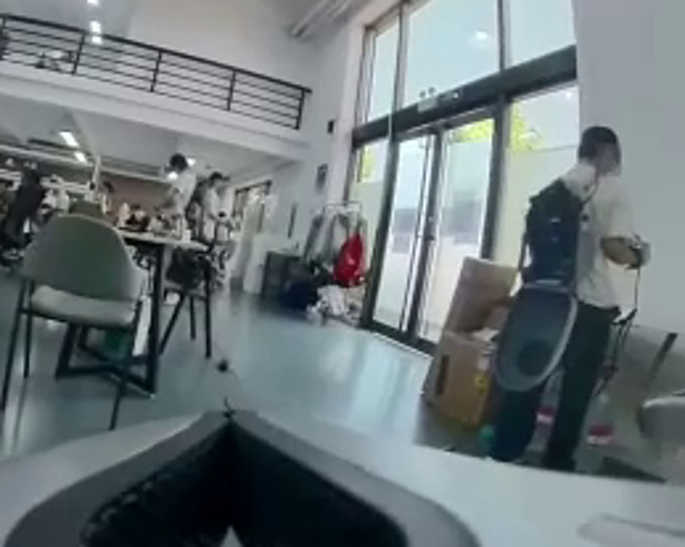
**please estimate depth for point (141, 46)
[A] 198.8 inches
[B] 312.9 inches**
A

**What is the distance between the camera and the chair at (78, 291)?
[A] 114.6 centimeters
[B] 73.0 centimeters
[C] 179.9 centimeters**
A

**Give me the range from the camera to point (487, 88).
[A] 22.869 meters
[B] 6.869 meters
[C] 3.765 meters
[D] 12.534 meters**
C

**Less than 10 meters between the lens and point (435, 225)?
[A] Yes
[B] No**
A

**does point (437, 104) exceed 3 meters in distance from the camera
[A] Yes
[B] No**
A

